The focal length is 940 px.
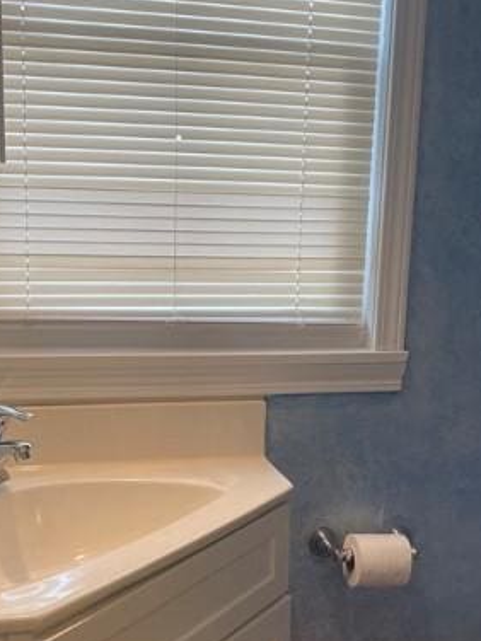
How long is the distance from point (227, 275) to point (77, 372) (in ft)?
1.08

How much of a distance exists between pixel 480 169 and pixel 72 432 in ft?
2.95

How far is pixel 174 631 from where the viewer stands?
1.24m

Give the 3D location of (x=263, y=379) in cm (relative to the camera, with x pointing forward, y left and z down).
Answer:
(172, -4, 11)

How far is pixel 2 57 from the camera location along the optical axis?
1568 millimetres

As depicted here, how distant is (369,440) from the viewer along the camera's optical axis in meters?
1.80

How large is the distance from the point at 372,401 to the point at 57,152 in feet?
2.40

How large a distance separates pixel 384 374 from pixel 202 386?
1.17 feet

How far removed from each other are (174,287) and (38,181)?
296mm

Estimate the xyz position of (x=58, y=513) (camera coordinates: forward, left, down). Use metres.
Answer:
(1.50, 0.29, 0.31)

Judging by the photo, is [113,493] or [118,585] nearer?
[118,585]

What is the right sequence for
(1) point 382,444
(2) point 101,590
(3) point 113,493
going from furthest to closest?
(1) point 382,444, (3) point 113,493, (2) point 101,590

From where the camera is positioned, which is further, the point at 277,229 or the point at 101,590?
the point at 277,229

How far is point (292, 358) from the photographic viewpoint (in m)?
1.73

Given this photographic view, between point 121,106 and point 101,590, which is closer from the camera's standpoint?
point 101,590

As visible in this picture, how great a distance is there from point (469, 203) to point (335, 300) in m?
0.31

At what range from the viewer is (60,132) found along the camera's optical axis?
5.30ft

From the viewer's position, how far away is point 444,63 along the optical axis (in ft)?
5.76

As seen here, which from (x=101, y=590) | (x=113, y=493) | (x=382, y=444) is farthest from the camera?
(x=382, y=444)

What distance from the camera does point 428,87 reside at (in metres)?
1.75

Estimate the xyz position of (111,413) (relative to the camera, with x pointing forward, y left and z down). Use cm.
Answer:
(165, 23, 17)

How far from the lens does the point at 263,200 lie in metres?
1.74

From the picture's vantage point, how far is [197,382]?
5.54 ft
